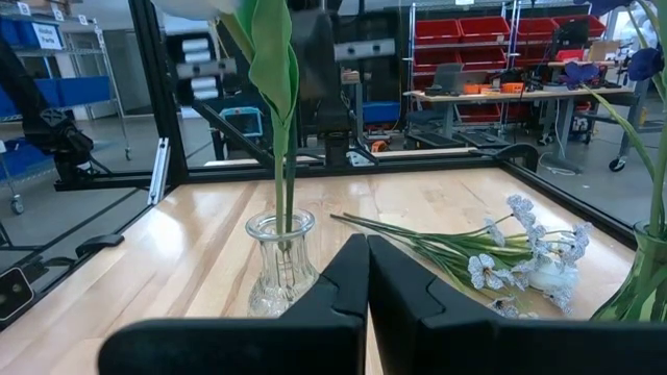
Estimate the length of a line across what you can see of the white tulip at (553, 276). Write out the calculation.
Physical size ≈ 2.7 cm
Edges: (553, 261), (553, 289)
Size in pixels = 289 − 261 = 28 px
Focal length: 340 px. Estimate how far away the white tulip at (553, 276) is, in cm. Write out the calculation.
Depth = focal length × physical size ÷ size in pixels = 340 × 2.7 ÷ 28 = 32.8 cm
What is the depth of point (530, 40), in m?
3.520
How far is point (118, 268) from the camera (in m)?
0.443
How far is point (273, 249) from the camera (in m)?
0.243
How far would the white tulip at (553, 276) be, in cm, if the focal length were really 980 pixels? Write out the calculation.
Depth = focal length × physical size ÷ size in pixels = 980 × 2.7 ÷ 28 = 94.5 cm
